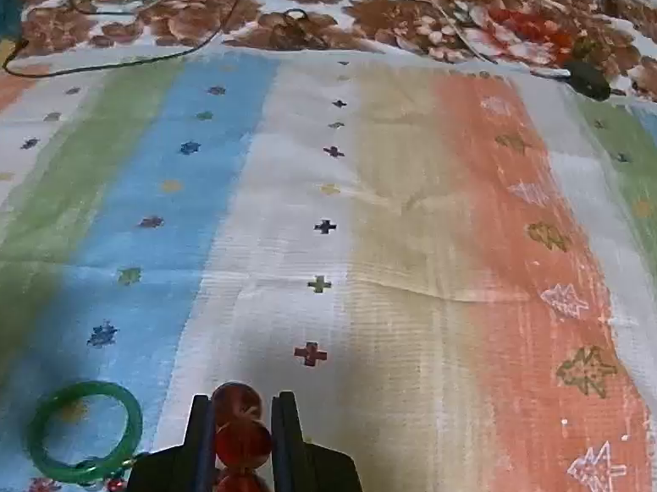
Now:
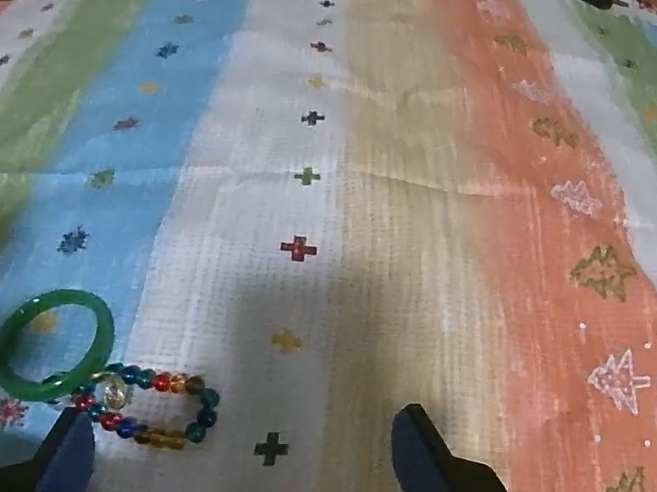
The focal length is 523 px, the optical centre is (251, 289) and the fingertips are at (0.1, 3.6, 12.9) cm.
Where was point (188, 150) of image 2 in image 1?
[209, 253]
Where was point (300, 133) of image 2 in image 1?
[313, 240]
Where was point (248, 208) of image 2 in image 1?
[264, 314]
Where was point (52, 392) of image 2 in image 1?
[84, 476]
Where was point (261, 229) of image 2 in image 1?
[276, 334]
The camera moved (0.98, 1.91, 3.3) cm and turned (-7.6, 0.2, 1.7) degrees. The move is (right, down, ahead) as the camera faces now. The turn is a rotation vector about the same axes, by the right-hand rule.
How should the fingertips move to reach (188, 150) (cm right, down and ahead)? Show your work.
Match in image 1: (209, 253)
Lens distortion: too large to triangulate
Depth by eye ≈ 35.4 cm
Right of the camera ≈ -4.4 cm
Down from the camera ≈ -9.8 cm
From the fingertips = (right, down, depth) − fingertips = (-4.4, -9.8, 35.4) − (0.1, 3.6, 12.9) = (-4.5, -13.4, 22.5) cm
Between the fingers? no
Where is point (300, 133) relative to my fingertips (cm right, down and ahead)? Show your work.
Match in image 1: (313, 240)
Lens distortion: too large to triangulate
Depth by eye ≈ 35.2 cm
Right of the camera ≈ 3.5 cm
Down from the camera ≈ -11.0 cm
From the fingertips = (right, down, depth) − fingertips = (3.5, -11.0, 35.2) − (0.1, 3.6, 12.9) = (3.4, -14.6, 22.3) cm
Between the fingers? no
